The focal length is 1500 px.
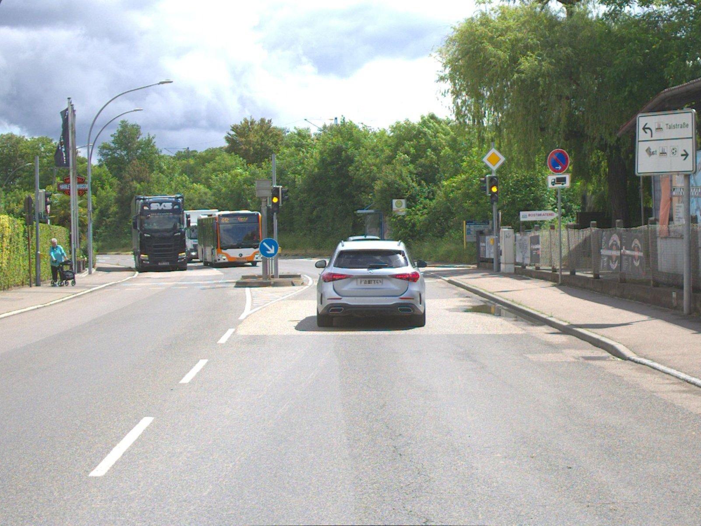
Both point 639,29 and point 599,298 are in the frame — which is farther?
point 639,29

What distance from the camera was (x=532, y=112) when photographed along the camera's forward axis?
172 ft

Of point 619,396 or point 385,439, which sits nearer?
point 385,439

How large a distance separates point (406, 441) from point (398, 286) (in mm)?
12440

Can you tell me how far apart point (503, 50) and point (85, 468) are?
143 ft

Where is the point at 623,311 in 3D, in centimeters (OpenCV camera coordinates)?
(480, 85, 2636)

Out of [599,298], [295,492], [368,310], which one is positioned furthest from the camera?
[599,298]

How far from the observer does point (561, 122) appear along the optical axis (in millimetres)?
59722

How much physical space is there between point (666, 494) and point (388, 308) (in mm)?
14600

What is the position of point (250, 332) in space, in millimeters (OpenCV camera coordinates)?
(-1607, 1115, 24253)

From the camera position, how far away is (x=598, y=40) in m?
54.1

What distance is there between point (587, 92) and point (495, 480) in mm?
44724

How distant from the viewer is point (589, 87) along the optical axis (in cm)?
5319

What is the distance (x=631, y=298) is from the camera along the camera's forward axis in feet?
99.3

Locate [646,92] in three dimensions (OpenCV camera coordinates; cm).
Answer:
(1050, -601, 5320)

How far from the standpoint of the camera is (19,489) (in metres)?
9.20

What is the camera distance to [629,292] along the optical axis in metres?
30.8

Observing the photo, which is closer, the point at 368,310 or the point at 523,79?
the point at 368,310

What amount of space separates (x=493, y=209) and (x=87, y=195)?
2085cm

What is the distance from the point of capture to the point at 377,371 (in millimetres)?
17458

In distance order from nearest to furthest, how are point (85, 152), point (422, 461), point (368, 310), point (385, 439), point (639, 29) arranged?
1. point (422, 461)
2. point (385, 439)
3. point (368, 310)
4. point (639, 29)
5. point (85, 152)

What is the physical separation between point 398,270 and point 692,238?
8.36m

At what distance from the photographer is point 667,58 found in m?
51.4
